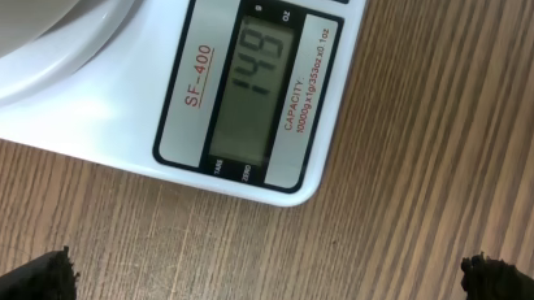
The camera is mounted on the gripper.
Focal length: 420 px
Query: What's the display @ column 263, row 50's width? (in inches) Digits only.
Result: 0.8
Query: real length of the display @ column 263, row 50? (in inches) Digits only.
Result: 2.0
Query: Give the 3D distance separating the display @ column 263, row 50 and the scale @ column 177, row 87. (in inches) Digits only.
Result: 1.3
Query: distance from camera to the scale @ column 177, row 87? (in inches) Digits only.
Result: 5.9
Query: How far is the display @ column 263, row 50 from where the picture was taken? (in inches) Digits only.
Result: 6.0
